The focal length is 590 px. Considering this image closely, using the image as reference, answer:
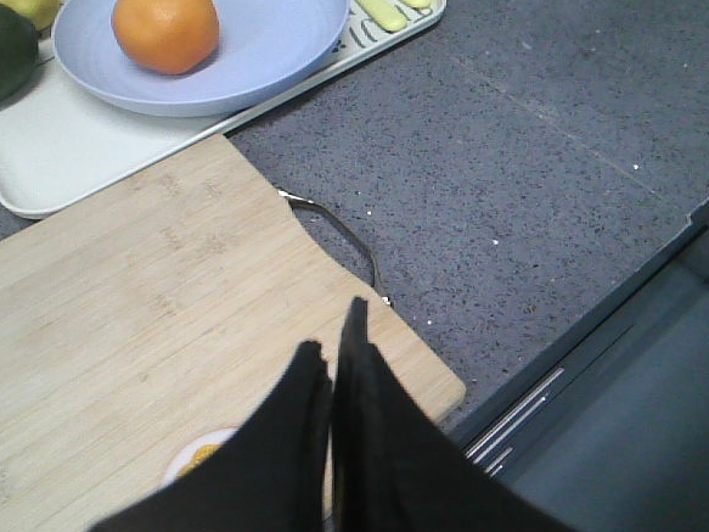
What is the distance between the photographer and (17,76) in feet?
1.389

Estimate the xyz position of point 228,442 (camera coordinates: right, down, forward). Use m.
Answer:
(-0.017, 0.024, 0.081)

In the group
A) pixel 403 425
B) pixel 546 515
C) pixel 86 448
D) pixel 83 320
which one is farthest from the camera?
pixel 83 320

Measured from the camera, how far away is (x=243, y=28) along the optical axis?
1.604 feet

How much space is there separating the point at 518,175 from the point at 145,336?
25.5cm

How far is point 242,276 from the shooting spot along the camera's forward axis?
335 mm

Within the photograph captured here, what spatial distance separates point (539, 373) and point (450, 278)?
0.075m

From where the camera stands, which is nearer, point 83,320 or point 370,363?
point 370,363

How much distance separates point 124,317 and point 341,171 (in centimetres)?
16.9

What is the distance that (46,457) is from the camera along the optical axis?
0.914 ft

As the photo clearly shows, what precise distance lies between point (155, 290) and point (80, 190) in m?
0.110

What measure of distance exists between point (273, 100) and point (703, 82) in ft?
1.054

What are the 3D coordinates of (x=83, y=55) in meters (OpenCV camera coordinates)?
(-0.209, -0.162, 0.455)

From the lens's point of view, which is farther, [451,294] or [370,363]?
[451,294]

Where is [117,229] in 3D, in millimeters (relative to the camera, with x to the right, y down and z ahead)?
(-141, -22, 354)

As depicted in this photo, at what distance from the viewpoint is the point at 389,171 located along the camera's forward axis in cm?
40.3

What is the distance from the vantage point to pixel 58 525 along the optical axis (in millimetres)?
262

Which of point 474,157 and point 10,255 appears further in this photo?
point 474,157

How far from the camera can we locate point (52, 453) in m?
0.280

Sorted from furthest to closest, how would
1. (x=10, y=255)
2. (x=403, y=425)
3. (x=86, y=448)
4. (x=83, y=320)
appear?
1. (x=10, y=255)
2. (x=83, y=320)
3. (x=86, y=448)
4. (x=403, y=425)

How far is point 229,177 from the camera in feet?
1.242

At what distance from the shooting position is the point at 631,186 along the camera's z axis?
15.46 inches

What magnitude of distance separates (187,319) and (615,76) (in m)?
0.362
